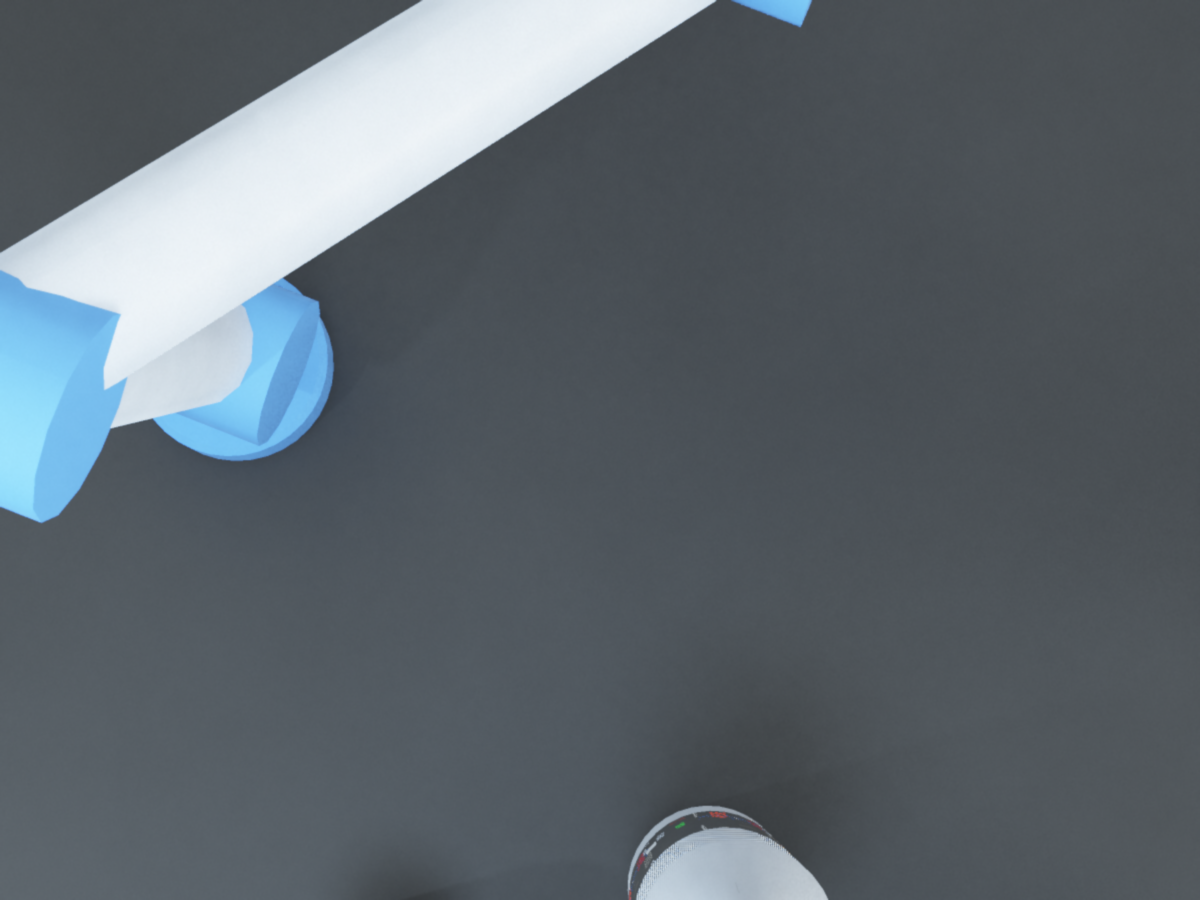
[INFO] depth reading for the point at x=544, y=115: 121 centimeters.
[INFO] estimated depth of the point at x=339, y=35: 122 centimeters.
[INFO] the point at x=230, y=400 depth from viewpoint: 107 centimeters.
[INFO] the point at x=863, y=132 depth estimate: 121 centimeters.
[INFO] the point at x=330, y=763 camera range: 118 centimeters.
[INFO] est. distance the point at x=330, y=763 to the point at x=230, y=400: 23 centimeters.
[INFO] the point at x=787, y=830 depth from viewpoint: 118 centimeters.
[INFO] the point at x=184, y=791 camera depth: 118 centimeters.
